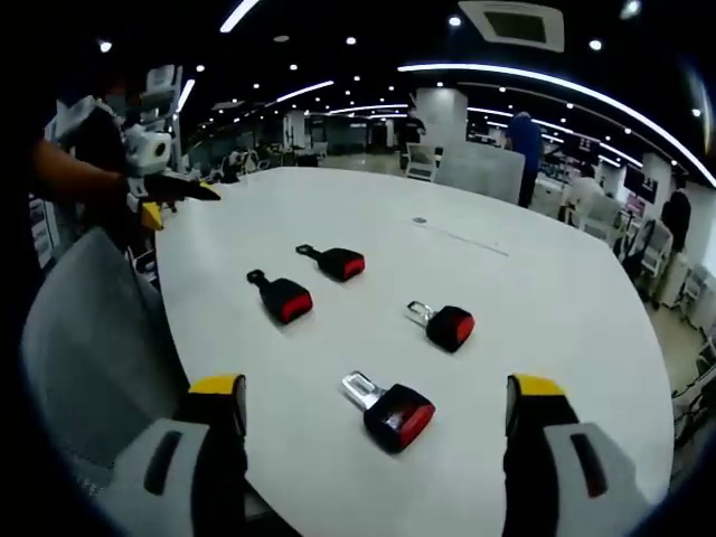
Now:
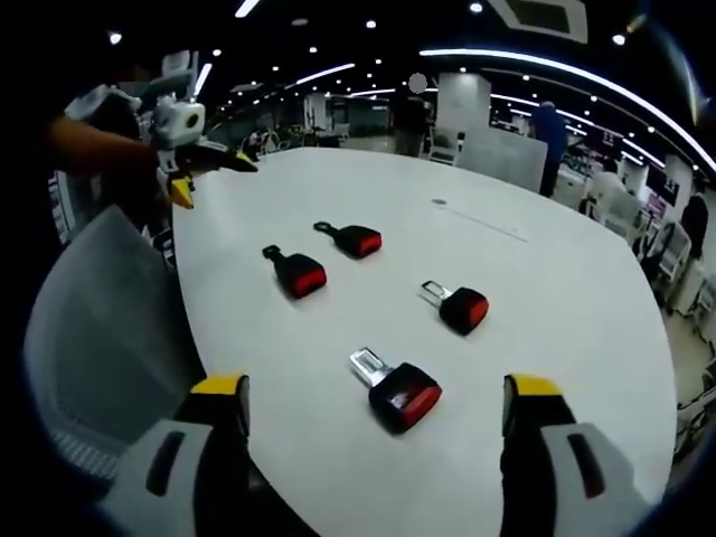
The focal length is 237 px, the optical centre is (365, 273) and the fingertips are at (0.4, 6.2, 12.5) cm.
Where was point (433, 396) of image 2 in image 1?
[427, 415]
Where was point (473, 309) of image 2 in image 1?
[460, 326]
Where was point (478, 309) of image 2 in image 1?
[464, 326]
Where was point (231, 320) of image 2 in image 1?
[218, 346]
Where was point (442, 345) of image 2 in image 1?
[431, 363]
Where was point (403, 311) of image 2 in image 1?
[389, 333]
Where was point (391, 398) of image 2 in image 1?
[387, 419]
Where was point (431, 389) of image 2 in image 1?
[424, 408]
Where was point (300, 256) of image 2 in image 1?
[285, 281]
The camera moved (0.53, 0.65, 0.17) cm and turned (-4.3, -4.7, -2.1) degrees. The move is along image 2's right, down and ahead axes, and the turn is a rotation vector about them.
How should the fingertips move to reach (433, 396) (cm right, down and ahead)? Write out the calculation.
Same point in image 1: (427, 415)
Lens distortion: too large to triangulate
Depth ~ 16.7 cm
Right of the camera ~ 5.5 cm
Down from the camera ~ 10.0 cm
From the fingertips = (right, down, depth) - fingertips = (5.5, 10.0, 16.7) - (0.4, 6.2, 12.5) = (5.1, 3.8, 4.2) cm
Between the fingers? no
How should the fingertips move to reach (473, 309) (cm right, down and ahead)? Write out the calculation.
Same point in image 1: (460, 326)
Lens distortion: small
Corrected for the turn = (460, 326) rotated by (4.3, 4.7, 2.1) degrees = (480, 313)
Parallax in x = 480 - 473 = 7 px, too small to triangulate
Depth ~ 23.8 cm
Right of the camera ~ 11.8 cm
Down from the camera ~ 3.9 cm
From the fingertips = (right, down, depth) - fingertips = (11.8, 3.9, 23.8) - (0.4, 6.2, 12.5) = (11.4, -2.3, 11.3) cm
Between the fingers? no
